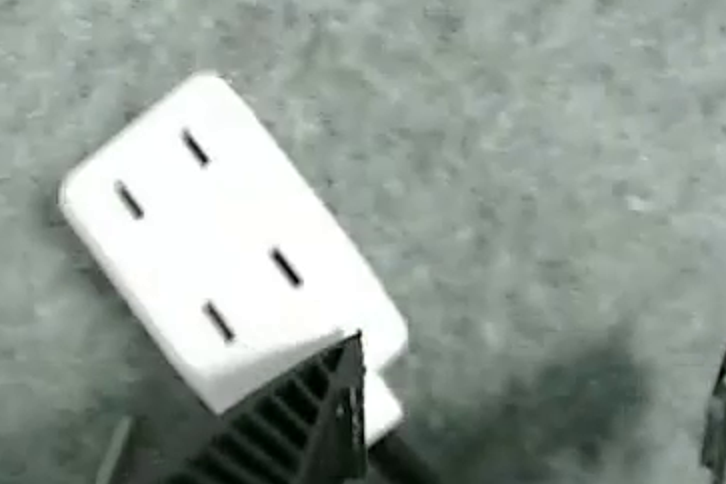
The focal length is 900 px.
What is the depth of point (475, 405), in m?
0.138
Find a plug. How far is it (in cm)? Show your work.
Location: (191, 207)
Edges: (162, 349), (335, 219)
Apparent span = sqrt((335 - 162)^2 + (349 - 219)^2) = 216 px
True span ≈ 3.0 cm
Depth = focal length * true span / apparent span = 900 * 3.0 / 216 = 12.5 cm
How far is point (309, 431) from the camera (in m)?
0.109
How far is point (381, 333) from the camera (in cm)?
12.6
